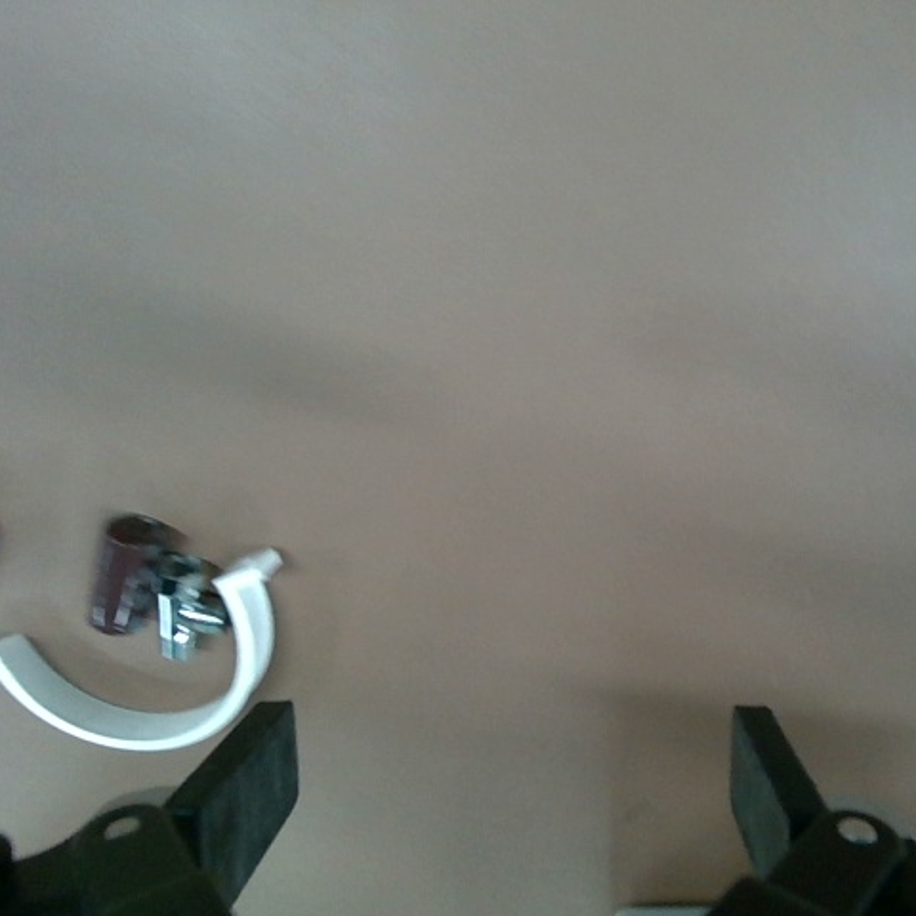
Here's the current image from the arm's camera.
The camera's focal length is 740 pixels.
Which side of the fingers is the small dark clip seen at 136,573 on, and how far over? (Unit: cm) 21.3 cm left.
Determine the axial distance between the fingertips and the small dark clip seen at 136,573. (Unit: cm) About 22.2 cm.
